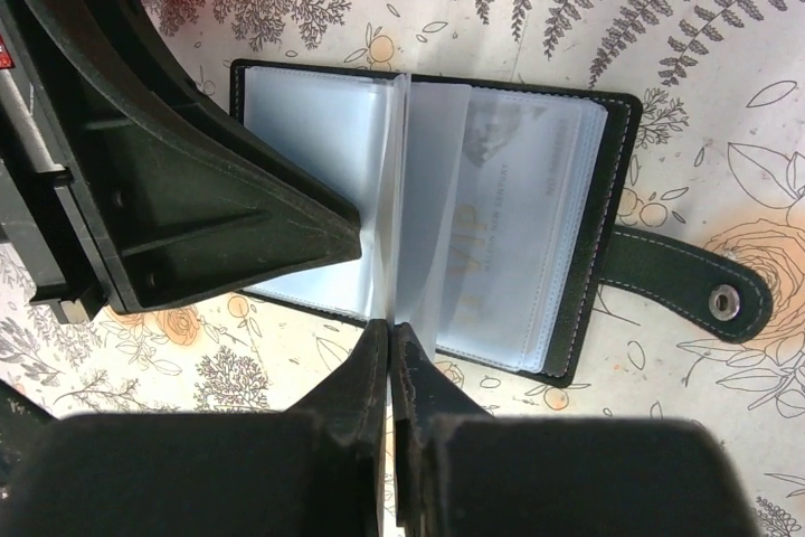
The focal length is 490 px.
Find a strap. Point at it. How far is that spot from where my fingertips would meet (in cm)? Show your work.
Where the fingertips would meet: pixel (391, 333), depth ≈ 14.9 cm
Strap: pixel (683, 276), depth ≈ 15.4 cm
Forward = object depth − fingertip depth = 15.4 − 14.9 = 0.5 cm
Right of the fingertips ≈ 9.4 cm
Down from the fingertips ≈ -1.7 cm
Straight-line distance = √(forward² + right² + down²) = √(0.5² + 9.4² + (-1.7)²) = 9.6 cm
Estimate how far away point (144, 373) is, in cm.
27.3
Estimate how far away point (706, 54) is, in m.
0.146
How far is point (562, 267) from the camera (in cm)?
17.3
